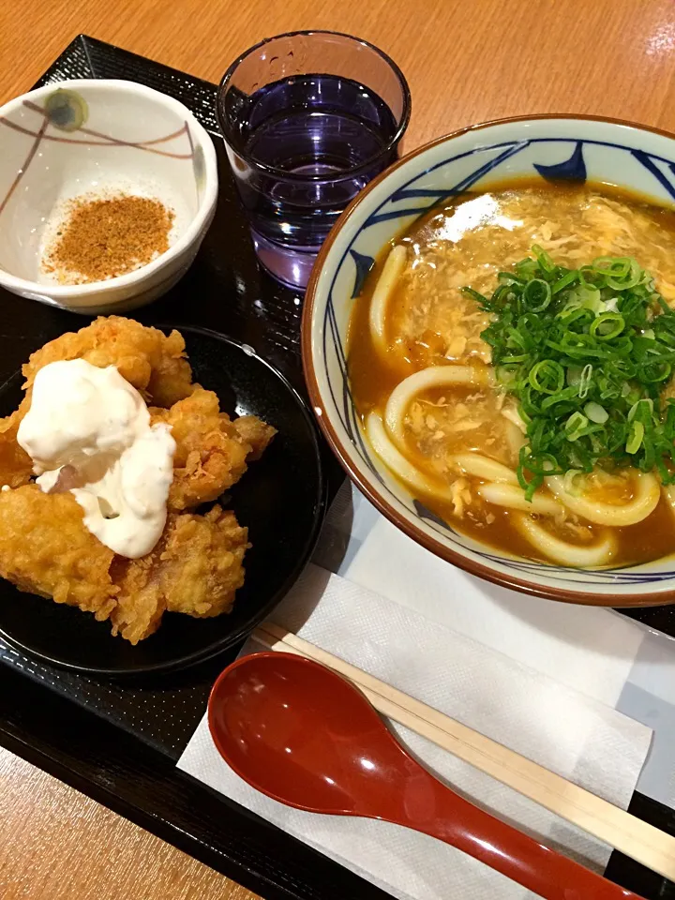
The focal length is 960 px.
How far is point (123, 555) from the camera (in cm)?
32.8
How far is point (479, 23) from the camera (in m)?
0.460
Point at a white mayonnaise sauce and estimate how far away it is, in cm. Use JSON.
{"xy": [101, 453], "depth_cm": 33.3}
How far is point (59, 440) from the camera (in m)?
0.324
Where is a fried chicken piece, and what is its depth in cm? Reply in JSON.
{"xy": [125, 353], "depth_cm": 34.3}
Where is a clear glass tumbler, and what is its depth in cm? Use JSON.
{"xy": [307, 138], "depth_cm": 39.1}
